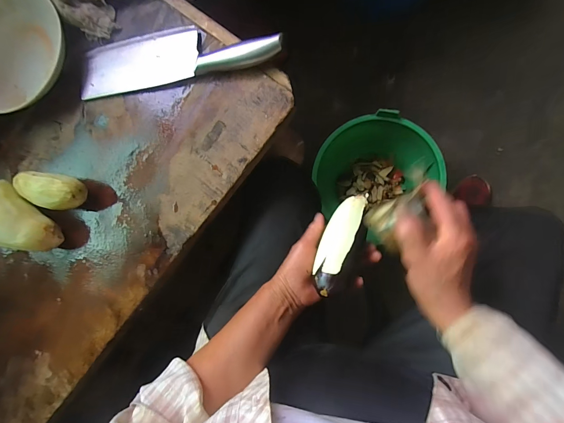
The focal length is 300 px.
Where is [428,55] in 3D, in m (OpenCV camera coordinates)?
(0.432, -0.464, 0.884)

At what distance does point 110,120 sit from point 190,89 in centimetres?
12.1

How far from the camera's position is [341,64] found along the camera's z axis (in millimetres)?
909

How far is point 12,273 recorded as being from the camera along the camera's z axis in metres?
0.43

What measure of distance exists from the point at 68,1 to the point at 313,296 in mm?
512

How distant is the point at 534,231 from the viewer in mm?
386

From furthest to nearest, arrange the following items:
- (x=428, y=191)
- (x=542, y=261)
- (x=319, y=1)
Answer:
(x=319, y=1) → (x=542, y=261) → (x=428, y=191)

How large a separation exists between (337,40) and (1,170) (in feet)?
2.81

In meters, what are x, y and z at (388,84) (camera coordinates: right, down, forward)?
(0.324, -0.386, 0.909)

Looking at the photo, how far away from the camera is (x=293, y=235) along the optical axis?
0.42 metres

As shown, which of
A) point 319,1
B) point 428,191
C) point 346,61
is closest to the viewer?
point 428,191

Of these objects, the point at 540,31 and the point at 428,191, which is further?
the point at 540,31

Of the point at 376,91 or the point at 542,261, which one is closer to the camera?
the point at 542,261

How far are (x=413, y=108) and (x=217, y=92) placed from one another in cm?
72.7

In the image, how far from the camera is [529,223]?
0.39 meters

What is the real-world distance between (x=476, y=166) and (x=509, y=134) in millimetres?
122

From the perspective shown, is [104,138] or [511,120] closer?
[104,138]

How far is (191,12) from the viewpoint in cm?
40.7

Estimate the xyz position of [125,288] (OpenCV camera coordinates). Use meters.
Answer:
(-0.205, 0.100, 0.391)

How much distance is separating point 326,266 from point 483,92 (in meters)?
0.85

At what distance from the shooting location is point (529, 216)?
39.0 centimetres

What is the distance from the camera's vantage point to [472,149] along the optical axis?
2.857 feet

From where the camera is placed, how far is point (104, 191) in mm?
406
